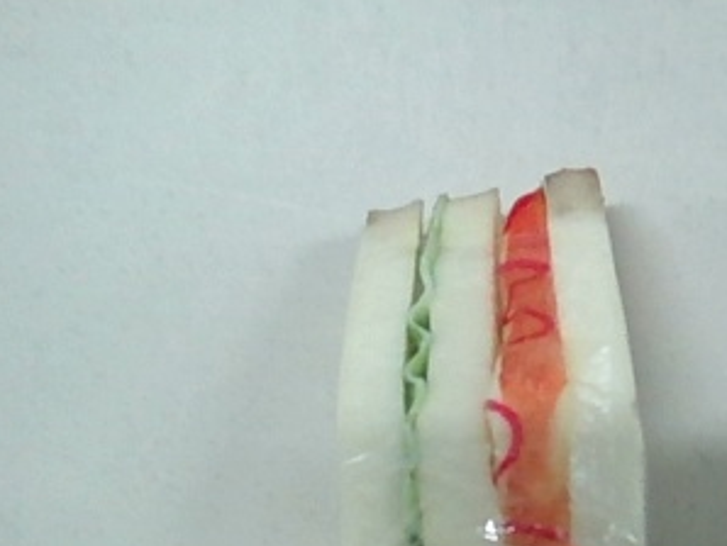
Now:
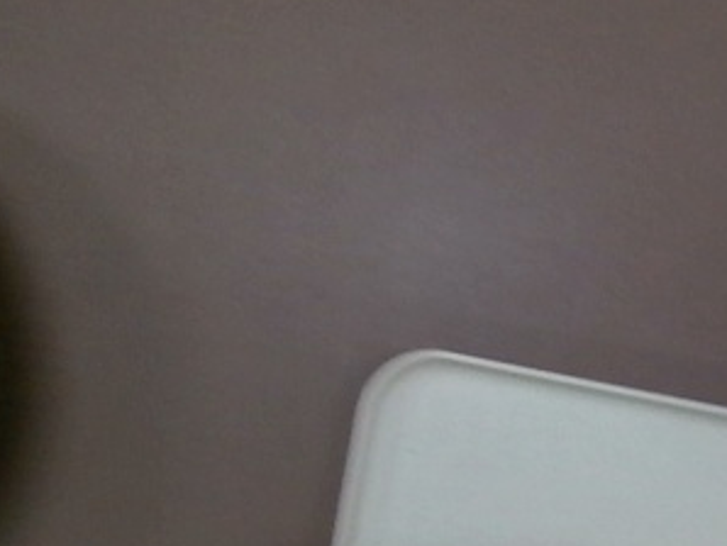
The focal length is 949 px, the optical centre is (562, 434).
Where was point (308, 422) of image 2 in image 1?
out of view
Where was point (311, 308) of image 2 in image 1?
out of view
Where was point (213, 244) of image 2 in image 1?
out of view
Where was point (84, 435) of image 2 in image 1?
out of view
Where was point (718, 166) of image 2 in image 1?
out of view
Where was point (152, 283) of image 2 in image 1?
out of view
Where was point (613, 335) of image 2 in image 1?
out of view
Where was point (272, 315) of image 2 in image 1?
out of view
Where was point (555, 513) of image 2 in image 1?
[78, 204]
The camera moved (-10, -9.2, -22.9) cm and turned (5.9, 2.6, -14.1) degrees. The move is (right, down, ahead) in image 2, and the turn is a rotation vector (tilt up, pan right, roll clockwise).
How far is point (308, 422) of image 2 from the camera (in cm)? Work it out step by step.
Same point in image 1: out of view, so can't triangulate
Depth ≈ 43.5 cm
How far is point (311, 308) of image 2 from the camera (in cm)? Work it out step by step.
Same point in image 1: out of view, so can't triangulate
Depth ≈ 43.3 cm
